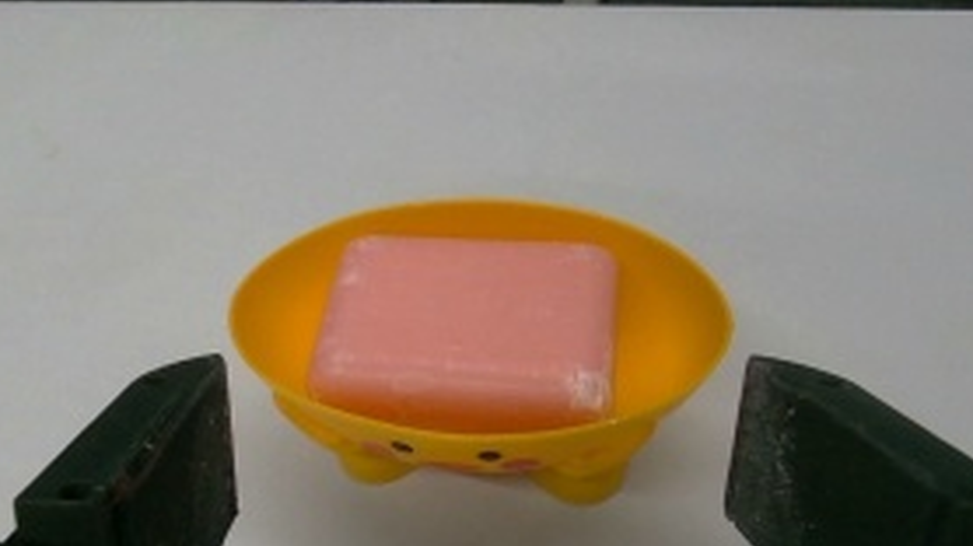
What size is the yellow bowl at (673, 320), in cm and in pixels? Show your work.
Actual span ~ 12.3 cm
Edges: (231, 319), (711, 369)
Span in the image = sqrt((711 - 231)**2 + (369 - 319)**2) = 483 px
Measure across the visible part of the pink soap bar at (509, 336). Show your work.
Actual span ~ 7.3 cm
Edges: (320, 336), (614, 336)
Span in the image = 614 - 320 = 294 px
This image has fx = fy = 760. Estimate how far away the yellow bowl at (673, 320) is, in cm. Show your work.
Depth = focal length * actual span / span in the image = 760 * 12.3 / 483 = 19.4 cm
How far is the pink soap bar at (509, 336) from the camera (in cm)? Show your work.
Depth = focal length * actual span / span in the image = 760 * 7.3 / 294 = 18.9 cm
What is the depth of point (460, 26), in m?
0.357
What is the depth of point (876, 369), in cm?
22.8
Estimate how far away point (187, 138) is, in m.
0.342
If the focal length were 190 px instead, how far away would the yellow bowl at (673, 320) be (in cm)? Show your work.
Depth = focal length * actual span / span in the image = 190 * 12.3 / 483 = 4.8 cm
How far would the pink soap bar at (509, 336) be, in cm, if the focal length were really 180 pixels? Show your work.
Depth = focal length * actual span / span in the image = 180 * 7.3 / 294 = 4.5 cm
